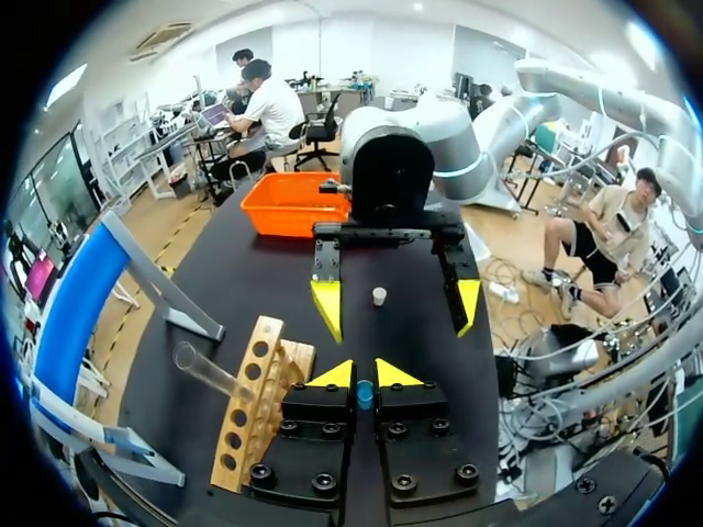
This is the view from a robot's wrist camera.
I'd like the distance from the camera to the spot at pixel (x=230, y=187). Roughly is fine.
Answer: Estimated at 114 cm.
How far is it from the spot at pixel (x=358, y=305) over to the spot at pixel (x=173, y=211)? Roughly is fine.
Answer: That's roughly 277 cm.
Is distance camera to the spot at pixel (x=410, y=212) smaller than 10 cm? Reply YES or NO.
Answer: NO
